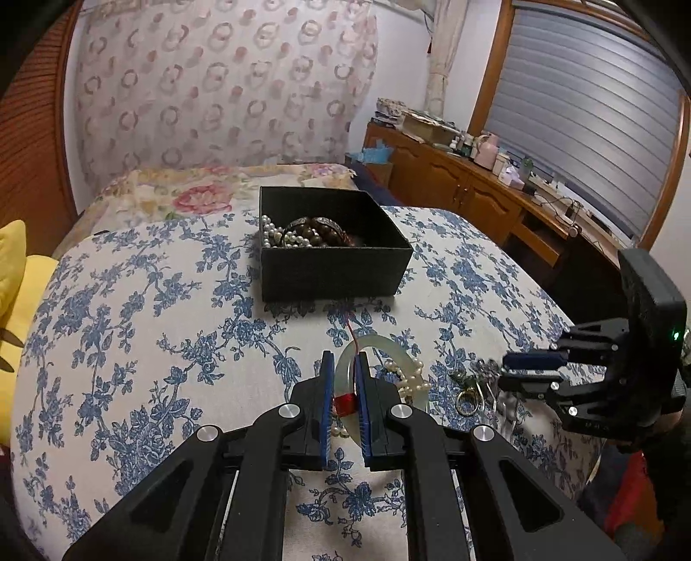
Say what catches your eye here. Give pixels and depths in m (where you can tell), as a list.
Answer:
- wooden cabinet (475, 190): 1.306 m
- blue floral cloth (151, 337): 0.169 m
- yellow cushion (14, 284)
- gold ring (467, 404)
- pale green jade bangle (389, 345)
- patterned curtain (225, 86): 1.289 m

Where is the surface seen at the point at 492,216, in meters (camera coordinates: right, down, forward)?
(0.800, -0.421, 1.244)

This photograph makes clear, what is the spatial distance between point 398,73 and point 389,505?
2617mm

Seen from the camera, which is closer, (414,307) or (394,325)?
(394,325)

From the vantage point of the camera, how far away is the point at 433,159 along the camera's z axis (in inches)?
59.43

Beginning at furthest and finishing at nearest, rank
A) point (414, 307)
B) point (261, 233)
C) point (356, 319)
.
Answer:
point (414, 307), point (356, 319), point (261, 233)

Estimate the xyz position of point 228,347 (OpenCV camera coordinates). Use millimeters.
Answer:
(-88, 40, 183)

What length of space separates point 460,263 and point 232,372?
0.313 m

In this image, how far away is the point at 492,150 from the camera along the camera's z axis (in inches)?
52.35

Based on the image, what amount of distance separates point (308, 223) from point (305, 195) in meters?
0.034

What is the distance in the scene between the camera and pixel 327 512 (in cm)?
11.3

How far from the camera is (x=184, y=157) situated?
150.3 centimetres

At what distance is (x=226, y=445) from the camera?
0.066 metres

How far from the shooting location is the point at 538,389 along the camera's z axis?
0.502 ft

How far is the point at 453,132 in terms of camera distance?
1.514 metres

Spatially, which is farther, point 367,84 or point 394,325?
point 367,84

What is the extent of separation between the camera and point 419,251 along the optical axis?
34.3 centimetres

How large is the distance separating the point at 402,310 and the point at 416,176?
1696 millimetres
